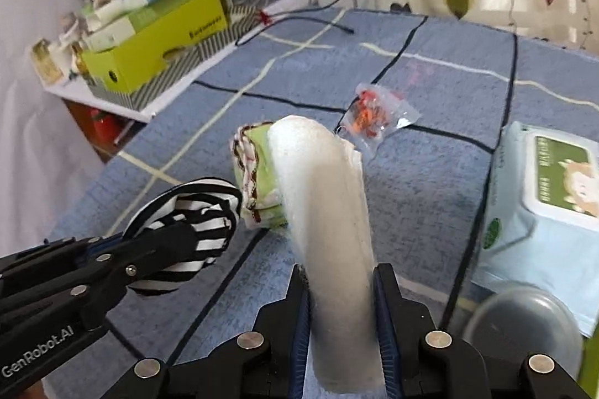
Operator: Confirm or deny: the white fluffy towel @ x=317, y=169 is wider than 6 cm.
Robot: nope
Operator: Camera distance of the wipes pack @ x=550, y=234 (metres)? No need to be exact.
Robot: 0.17 m, roughly.
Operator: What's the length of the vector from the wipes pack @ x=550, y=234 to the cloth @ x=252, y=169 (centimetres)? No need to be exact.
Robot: Roughly 23 cm.
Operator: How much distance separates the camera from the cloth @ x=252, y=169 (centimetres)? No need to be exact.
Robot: The camera is 28 cm from the cloth @ x=252, y=169.
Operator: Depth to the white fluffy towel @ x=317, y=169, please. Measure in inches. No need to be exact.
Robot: Close to 5 in.
